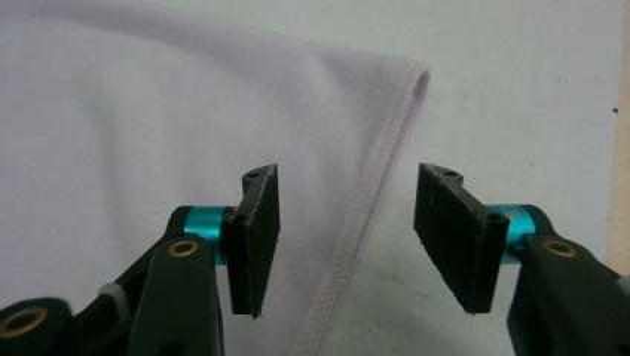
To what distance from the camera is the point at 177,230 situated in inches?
3.06

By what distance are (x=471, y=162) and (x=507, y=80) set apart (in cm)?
5.4

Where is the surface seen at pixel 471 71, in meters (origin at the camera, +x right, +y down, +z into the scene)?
(0.080, -0.054, 0.165)

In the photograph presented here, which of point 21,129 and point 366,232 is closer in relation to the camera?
point 366,232

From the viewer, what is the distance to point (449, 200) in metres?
0.082

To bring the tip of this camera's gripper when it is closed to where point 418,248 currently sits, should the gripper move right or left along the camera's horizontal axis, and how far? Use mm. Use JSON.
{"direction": "right", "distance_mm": 30}

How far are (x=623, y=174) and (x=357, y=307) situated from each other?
0.118 meters

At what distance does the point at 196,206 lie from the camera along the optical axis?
0.279 ft

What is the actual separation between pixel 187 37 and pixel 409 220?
0.597ft

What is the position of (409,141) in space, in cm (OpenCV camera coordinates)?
(4.3, -1.6, 14.7)

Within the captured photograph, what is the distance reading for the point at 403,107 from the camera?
0.519 ft

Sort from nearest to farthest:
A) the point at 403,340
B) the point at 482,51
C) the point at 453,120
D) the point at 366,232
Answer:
the point at 403,340 → the point at 366,232 → the point at 453,120 → the point at 482,51

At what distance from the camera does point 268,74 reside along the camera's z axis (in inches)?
7.16

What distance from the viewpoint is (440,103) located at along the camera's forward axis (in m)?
0.157

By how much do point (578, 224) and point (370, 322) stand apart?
8.6cm

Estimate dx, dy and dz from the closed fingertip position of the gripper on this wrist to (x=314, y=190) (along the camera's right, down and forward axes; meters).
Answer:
(-0.009, -0.001, 0.028)

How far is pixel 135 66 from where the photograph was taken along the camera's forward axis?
0.202 m

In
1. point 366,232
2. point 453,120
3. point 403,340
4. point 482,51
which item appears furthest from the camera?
point 482,51

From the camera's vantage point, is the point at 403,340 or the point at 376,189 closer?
the point at 403,340

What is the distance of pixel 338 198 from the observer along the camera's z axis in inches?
5.40

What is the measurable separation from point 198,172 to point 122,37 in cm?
13.9

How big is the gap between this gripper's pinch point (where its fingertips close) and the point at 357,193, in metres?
0.026

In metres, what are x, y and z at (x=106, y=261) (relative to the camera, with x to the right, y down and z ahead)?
(-0.088, 0.036, 0.135)

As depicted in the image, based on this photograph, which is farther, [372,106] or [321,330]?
[372,106]

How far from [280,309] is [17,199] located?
146 millimetres

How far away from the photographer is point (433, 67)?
0.169m

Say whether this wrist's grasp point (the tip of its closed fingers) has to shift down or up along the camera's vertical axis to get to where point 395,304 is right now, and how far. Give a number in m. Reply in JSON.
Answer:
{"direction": "down", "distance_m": 0.038}
